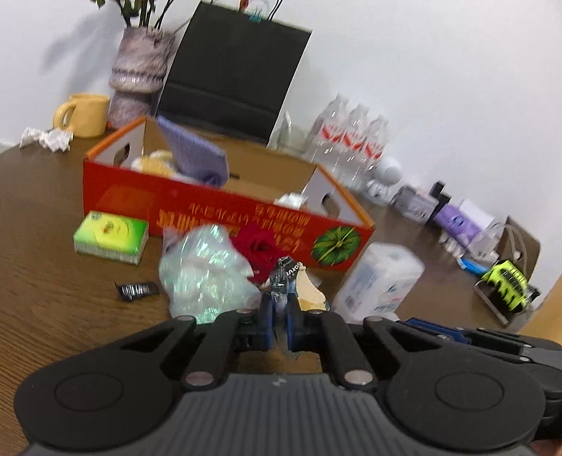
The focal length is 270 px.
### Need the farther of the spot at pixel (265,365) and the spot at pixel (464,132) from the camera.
The spot at pixel (464,132).

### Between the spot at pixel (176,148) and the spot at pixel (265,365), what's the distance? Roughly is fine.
9 in.

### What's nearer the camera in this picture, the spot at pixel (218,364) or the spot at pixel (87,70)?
The spot at pixel (218,364).

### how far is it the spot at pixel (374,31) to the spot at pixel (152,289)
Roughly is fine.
29 in.

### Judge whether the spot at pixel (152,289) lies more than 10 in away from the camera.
No.

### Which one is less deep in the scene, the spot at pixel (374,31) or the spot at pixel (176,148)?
The spot at pixel (176,148).

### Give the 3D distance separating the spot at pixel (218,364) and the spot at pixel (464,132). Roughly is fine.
37 in.

